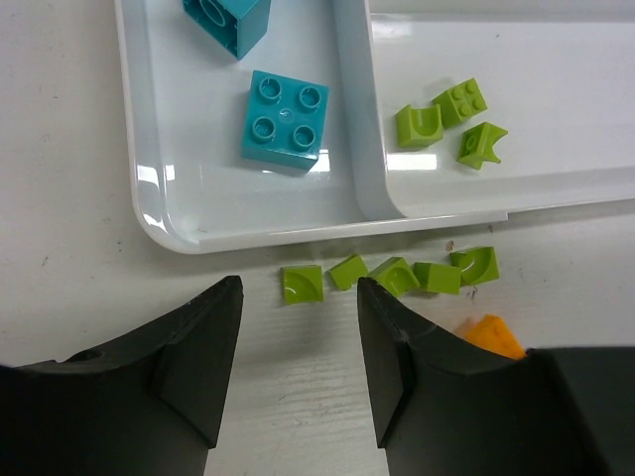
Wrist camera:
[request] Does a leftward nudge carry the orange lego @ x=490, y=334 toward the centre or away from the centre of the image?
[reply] Toward the centre.
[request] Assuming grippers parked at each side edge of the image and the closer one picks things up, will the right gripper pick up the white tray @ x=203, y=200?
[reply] No.
